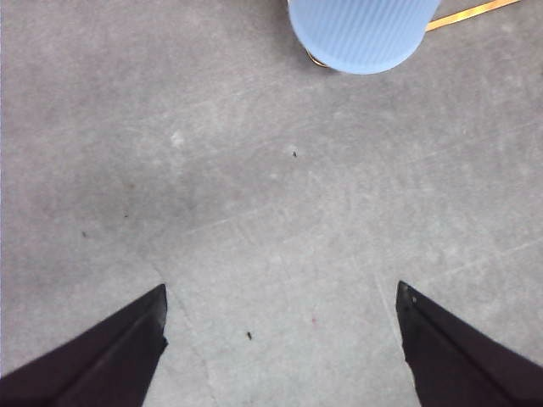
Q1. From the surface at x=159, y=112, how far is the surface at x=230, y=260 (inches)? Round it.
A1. 4 inches.

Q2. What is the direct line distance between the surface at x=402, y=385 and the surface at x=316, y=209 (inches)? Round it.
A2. 5 inches.

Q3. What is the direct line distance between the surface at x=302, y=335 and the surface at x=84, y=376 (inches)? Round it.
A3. 8 inches.

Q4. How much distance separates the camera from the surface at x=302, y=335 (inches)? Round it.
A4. 10 inches.

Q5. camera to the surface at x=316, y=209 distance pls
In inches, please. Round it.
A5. 10 inches.

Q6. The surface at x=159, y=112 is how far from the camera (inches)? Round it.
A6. 10 inches.

